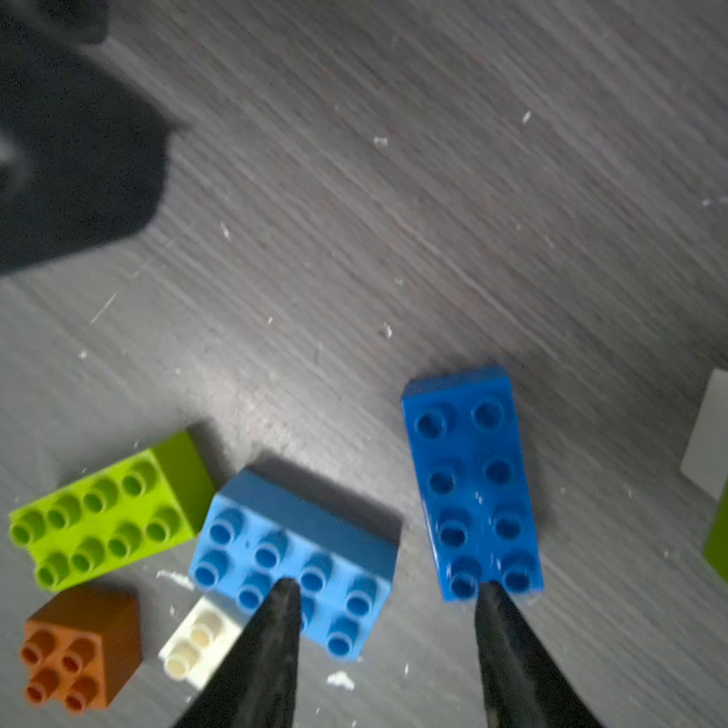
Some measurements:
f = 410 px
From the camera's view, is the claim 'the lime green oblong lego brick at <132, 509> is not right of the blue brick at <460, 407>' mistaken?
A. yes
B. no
B
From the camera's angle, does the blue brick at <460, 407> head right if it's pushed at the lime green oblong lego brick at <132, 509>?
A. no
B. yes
A
